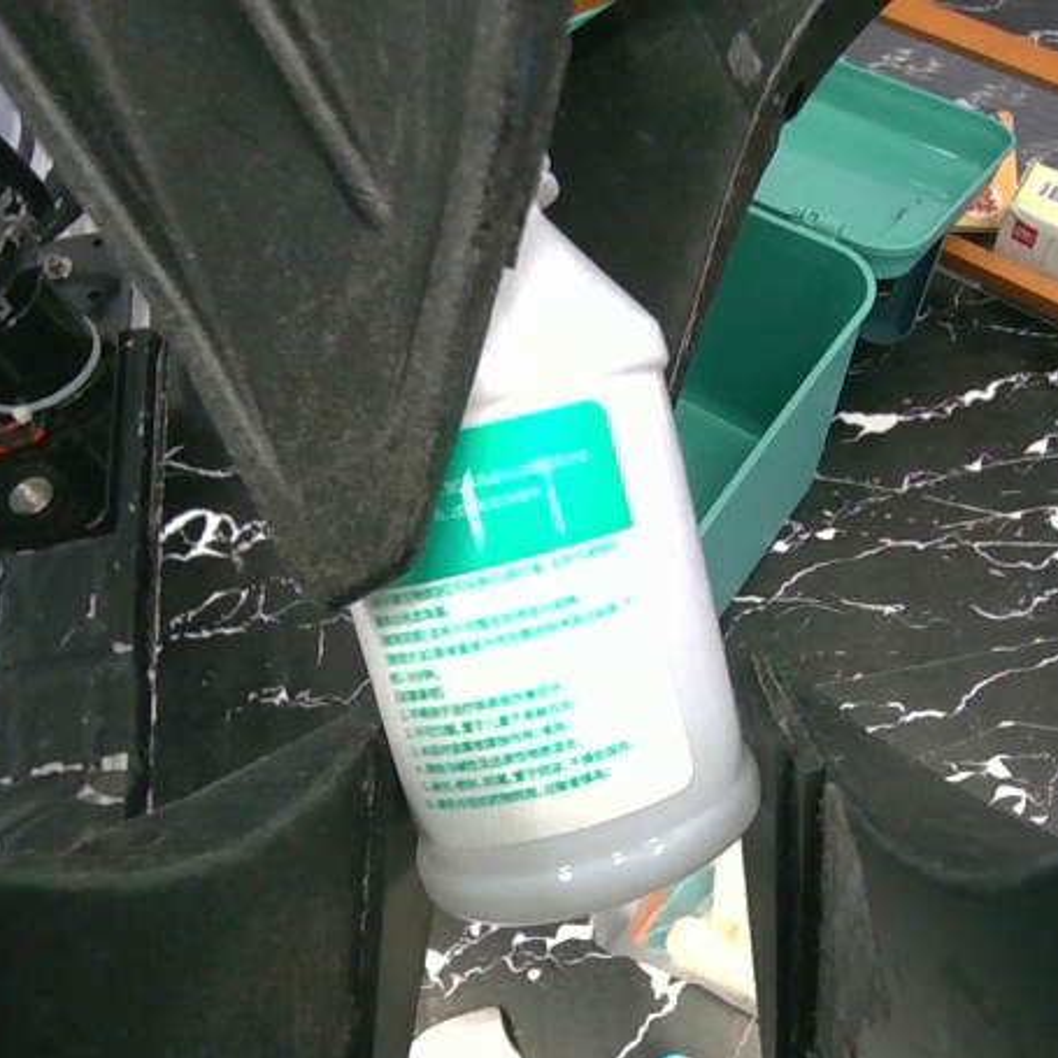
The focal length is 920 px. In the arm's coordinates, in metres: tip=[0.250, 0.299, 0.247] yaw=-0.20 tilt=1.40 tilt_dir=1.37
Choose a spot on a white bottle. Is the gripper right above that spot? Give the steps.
White bottle: pixel (547, 661)
Spot straight below the gripper: (600, 669)
Offset right in the picture ≈ -0.002 m
Offset up in the picture ≈ -0.021 m
Picture right, in the arm's axes = (cos(yaw), sin(yaw)) = (cos(-0.20), sin(-0.20)) = (0.980, -0.199)
Picture up, in the arm's axes = (-sin(yaw), cos(yaw)) = (0.199, 0.980)
Move = offset right × picture right + offset up × picture up = -0.002 × (0.980, -0.199) + (-0.021) × (0.199, 0.980) = (-0.006, -0.020) m
Target = tip + move = (0.250, 0.299) + (-0.006, -0.020) = (0.244, 0.279) m
Length of the move = √((-0.006)² + (-0.020)²) = 0.021 m
Lined up (within 0.02 m)? 0.021 ≥ 0.02, so no
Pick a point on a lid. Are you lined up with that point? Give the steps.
Lid: pixel (884, 161)
Spot straight below the gripper: (600, 669)
Offset right in the picture ≈ 0.120 m
Offset up in the picture ≈ 0.308 m
Picture right, in the arm's axes = (cos(yaw), sin(yaw)) = (cos(-0.20), sin(-0.20)) = (0.980, -0.199)
Picture up, in the arm's axes = (-sin(yaw), cos(yaw)) = (0.199, 0.980)
Move = offset right × picture right + offset up × picture up = 0.120 × (0.980, -0.199) + 0.308 × (0.199, 0.980) = (0.179, 0.278) m
Target = tip + move = (0.250, 0.299) + (0.179, 0.278) = (0.429, 0.577) m
Length of the move = √(0.179² + 0.278²) = 0.331 m
Lined up (within 0.02 m)? 0.331 ≥ 0.02, so no
